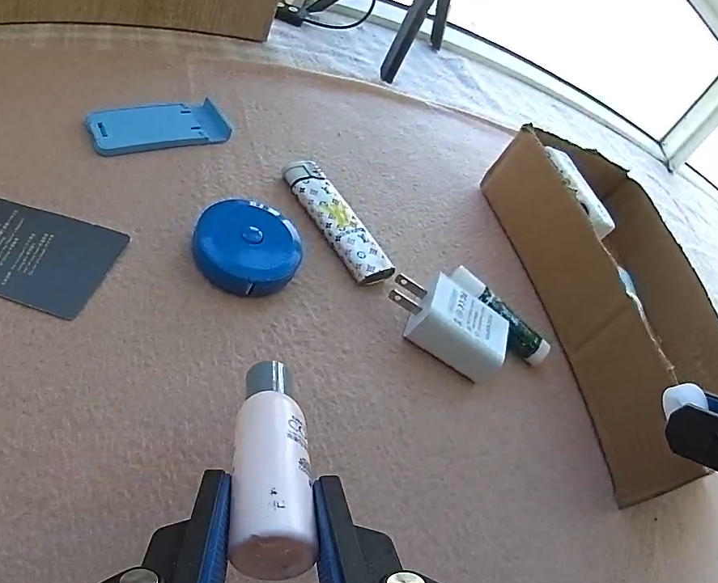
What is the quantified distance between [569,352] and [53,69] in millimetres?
376

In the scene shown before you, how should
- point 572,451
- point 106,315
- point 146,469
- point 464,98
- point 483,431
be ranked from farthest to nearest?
point 464,98 > point 572,451 > point 483,431 > point 106,315 > point 146,469

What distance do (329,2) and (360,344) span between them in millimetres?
405

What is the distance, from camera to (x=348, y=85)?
38.4 centimetres

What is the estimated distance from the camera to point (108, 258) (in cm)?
19.2

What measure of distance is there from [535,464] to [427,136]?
10.36 inches

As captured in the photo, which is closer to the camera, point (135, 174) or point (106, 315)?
point (106, 315)

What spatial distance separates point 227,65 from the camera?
328 millimetres

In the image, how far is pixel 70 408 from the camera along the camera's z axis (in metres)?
0.149

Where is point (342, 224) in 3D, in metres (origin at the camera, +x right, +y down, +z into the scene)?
(-0.008, -0.035, 0.256)

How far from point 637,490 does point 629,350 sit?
80mm

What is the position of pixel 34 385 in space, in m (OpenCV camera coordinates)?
(-0.114, 0.031, 0.147)

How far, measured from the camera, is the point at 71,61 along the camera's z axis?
0.878 feet

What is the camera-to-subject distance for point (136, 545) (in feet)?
0.438

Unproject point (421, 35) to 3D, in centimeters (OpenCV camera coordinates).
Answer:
(8.9, -32.3, 56.8)

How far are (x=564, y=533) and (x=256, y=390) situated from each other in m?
0.185

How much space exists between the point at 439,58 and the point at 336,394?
19.46 inches

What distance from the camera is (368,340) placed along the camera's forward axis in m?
0.231

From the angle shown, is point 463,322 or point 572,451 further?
point 572,451

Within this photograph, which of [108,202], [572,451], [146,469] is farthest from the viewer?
[572,451]

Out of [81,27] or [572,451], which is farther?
[81,27]

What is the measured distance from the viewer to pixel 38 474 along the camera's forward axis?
13.1cm

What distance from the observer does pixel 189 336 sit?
0.622 ft
